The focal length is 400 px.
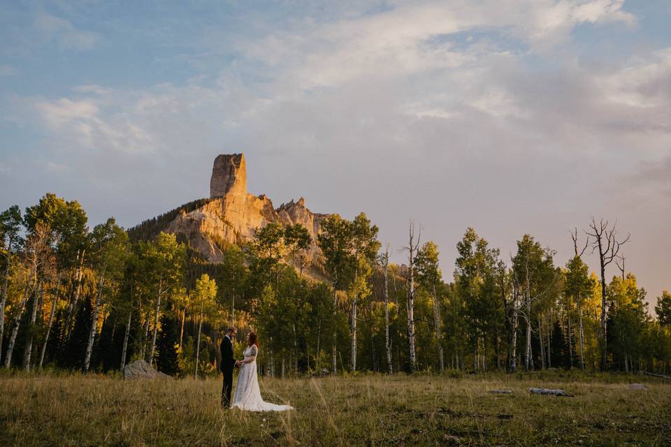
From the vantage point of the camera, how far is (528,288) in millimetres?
37844

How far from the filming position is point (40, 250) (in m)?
29.8

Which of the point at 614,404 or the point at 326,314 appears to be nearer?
the point at 614,404

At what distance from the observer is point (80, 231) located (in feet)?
116

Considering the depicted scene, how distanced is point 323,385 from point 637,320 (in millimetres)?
44719

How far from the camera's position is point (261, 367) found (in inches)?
1880

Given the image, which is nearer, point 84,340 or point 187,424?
point 187,424

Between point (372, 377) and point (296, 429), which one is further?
point (372, 377)

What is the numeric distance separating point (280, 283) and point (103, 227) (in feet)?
54.9

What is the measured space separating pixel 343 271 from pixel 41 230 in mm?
25267

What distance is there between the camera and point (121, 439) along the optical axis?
6.91m

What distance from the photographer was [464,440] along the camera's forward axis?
675 cm

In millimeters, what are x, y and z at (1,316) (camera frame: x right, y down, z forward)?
(-23989, 6643, 28453)

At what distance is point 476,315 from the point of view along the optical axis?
36031 mm

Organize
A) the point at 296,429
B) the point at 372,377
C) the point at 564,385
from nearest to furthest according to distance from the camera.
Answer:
the point at 296,429 < the point at 564,385 < the point at 372,377

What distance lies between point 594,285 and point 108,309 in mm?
57418

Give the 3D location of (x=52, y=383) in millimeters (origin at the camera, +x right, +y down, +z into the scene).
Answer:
(-10563, 5993, 14820)

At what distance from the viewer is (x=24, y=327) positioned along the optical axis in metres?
38.8

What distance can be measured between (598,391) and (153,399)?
16613mm

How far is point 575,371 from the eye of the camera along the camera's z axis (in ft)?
100

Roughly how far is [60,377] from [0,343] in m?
12.4

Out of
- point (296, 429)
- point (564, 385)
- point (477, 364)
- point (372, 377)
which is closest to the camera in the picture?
point (296, 429)

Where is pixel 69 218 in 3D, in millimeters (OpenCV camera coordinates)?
(-23424, -462, 34938)
